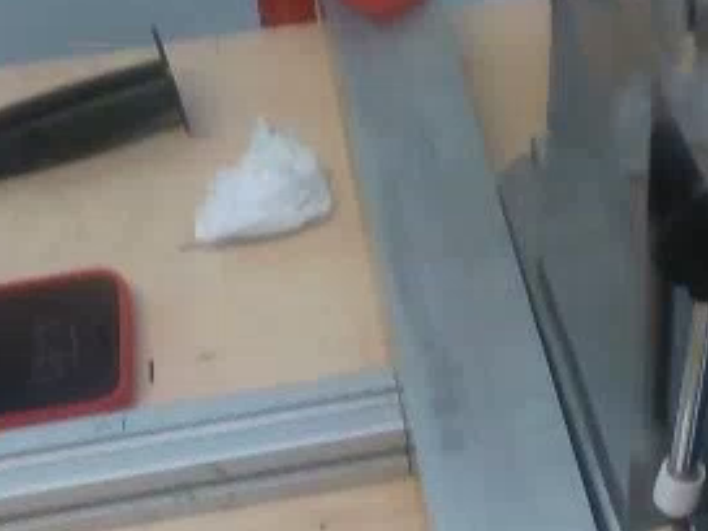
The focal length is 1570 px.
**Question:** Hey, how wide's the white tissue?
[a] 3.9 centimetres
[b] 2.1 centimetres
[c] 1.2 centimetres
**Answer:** a

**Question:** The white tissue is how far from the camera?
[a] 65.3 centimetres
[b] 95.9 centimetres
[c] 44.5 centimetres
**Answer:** a

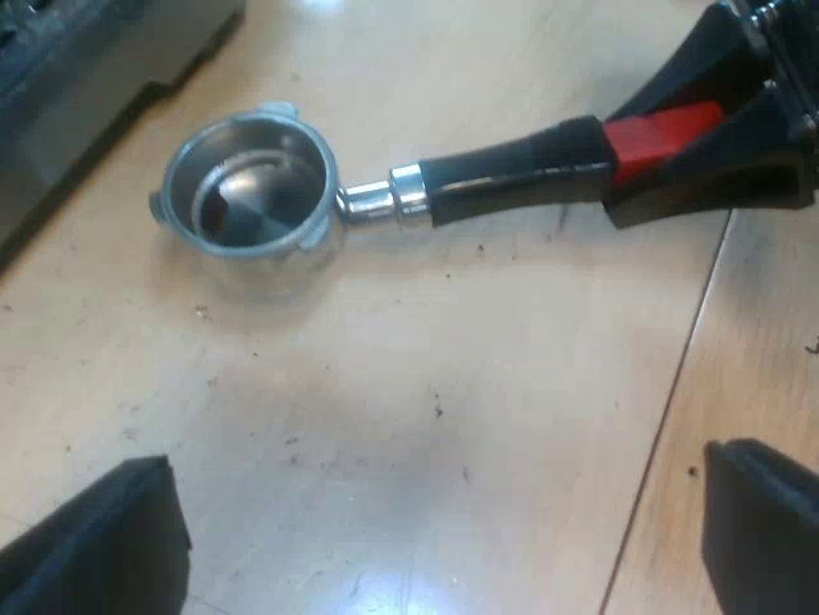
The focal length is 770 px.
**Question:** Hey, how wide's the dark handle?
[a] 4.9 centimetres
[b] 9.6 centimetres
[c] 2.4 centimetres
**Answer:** c

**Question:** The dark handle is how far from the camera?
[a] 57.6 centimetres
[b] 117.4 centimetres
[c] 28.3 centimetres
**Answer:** c

